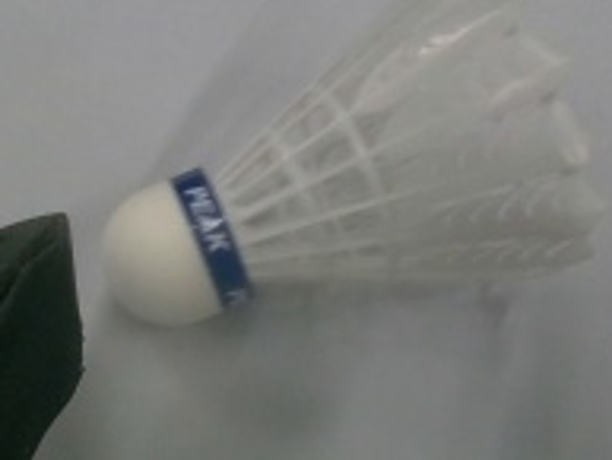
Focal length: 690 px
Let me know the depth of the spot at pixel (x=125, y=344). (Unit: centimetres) Depth: 12.8 cm.
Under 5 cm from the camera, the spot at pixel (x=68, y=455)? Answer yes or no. no
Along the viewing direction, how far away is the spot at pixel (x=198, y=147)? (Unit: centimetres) 15.1 cm, roughly.
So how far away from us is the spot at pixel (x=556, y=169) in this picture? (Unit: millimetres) Around 110 mm.
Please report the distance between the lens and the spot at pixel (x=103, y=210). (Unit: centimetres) Approximately 13.8 cm.
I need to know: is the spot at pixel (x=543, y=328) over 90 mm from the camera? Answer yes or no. yes
